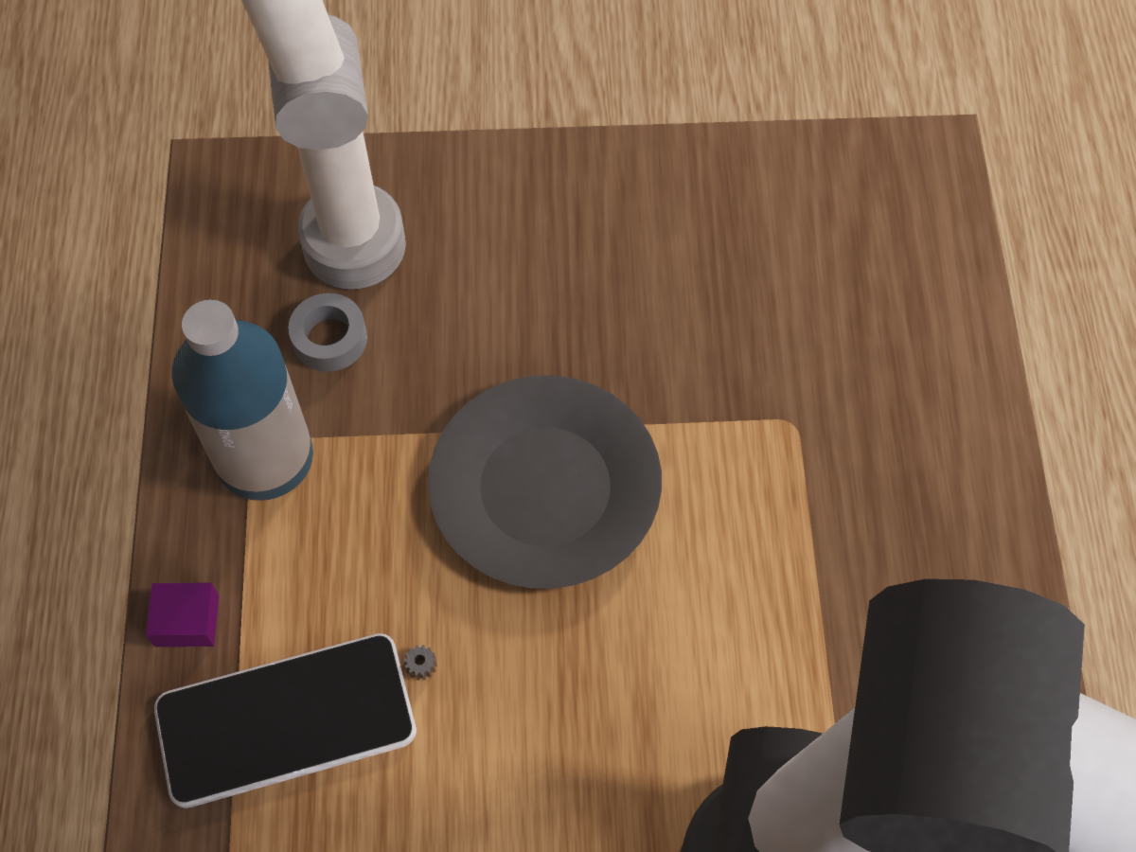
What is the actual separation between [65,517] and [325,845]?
983 mm

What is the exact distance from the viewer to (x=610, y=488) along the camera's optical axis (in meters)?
1.041

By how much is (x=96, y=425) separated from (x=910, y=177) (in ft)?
3.599

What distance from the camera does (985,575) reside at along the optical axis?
40.09 inches

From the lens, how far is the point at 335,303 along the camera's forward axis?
1.089 m

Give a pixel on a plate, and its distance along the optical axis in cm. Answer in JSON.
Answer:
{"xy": [544, 482], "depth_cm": 104.2}

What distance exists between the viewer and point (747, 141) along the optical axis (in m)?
1.173

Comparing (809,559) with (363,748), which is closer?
(363,748)

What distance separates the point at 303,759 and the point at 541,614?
0.175 metres

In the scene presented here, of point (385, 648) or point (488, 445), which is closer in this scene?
point (385, 648)

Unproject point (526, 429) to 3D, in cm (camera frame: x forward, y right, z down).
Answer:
(106.0, -2.8, 0.2)

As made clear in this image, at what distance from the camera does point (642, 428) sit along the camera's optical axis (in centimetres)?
104.7

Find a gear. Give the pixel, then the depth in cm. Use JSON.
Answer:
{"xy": [417, 657], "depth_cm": 98.5}

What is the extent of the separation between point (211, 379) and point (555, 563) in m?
0.252

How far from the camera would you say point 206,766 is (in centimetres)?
95.4

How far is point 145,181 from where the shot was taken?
201.7 cm

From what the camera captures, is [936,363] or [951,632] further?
[936,363]

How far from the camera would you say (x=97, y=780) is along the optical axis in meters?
1.672

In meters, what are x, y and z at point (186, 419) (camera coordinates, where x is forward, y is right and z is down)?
(1.070, -0.264, -0.004)
